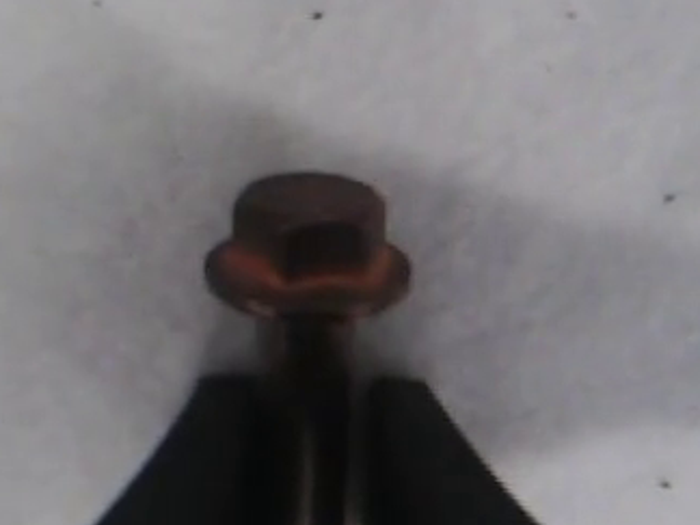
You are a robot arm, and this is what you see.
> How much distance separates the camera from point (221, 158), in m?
Approximately 0.107 m.
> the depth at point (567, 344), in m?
Approximately 0.120 m.
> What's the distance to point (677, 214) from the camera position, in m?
Approximately 0.116 m.
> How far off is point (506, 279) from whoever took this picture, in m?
Approximately 0.116 m.
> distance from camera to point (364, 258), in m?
Approximately 0.101 m.
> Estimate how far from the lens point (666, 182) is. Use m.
Approximately 0.114 m.
